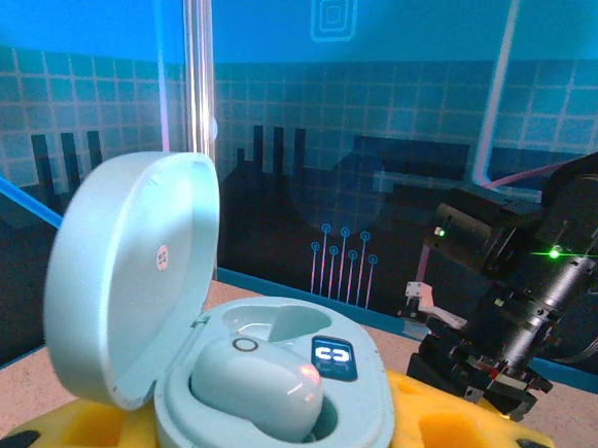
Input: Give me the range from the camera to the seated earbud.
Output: ~55 millimetres
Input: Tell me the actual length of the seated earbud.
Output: ~19 millimetres
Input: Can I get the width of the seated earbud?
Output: ~12 millimetres
